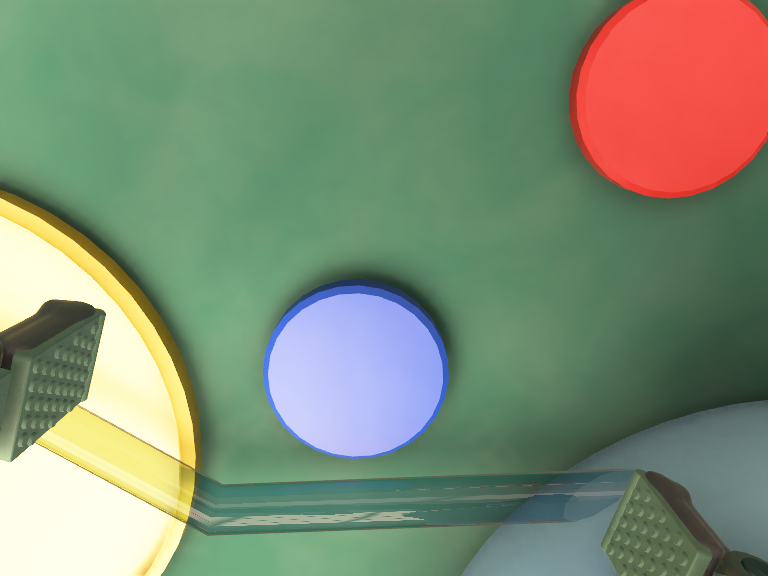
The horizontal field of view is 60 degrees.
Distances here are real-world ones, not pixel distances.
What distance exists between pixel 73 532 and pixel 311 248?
0.134 meters

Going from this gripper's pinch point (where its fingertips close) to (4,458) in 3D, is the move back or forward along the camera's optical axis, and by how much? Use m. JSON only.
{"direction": "back", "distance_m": 0.036}

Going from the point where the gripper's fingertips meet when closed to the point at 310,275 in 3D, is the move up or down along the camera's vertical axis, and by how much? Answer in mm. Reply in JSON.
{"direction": "up", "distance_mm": 41}

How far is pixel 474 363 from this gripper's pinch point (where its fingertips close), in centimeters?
6.4

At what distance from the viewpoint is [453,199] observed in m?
0.206

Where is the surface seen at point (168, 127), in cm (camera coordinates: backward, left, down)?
(-20.0, 6.5, -4.9)

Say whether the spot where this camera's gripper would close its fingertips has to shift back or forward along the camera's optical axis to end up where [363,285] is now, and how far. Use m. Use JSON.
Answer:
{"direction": "forward", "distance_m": 0.037}

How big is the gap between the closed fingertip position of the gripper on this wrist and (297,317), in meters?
0.051

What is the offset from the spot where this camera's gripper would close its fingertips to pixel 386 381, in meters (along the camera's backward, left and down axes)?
(-0.043, -0.006, -0.007)

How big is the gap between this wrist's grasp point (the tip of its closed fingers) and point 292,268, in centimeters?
6.6

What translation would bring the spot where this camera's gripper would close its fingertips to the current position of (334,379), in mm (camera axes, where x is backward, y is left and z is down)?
(-42, 11, -8)

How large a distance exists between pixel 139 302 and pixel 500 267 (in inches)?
4.54

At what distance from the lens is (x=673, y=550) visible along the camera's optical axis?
0.146m

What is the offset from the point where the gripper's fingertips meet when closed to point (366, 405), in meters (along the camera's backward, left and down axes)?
(-0.045, 0.001, 0.001)

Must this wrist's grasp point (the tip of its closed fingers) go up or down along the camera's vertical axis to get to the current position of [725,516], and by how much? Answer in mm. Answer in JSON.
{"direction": "down", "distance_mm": 24}

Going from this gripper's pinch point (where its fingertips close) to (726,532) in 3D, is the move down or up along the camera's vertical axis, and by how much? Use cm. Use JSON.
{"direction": "down", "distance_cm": 2.7}

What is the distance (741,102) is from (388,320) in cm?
12.1

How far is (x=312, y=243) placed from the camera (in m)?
0.209

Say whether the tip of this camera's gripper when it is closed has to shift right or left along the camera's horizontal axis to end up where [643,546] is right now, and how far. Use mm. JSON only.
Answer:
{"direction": "right", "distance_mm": 66}

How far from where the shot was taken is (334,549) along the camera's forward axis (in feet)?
0.782
